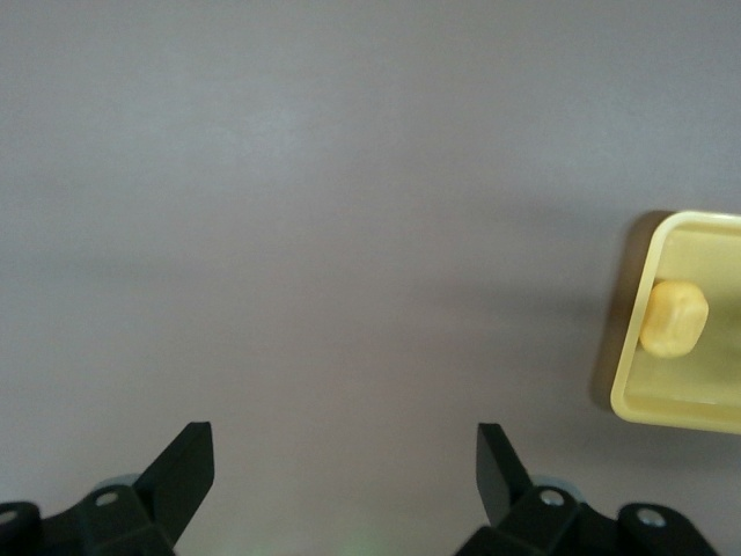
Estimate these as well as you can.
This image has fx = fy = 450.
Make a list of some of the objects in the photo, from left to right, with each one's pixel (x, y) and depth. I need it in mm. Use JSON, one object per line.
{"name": "yellow soap bar", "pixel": [675, 319], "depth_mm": 495}
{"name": "yellow plastic tray", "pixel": [699, 389], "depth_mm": 551}

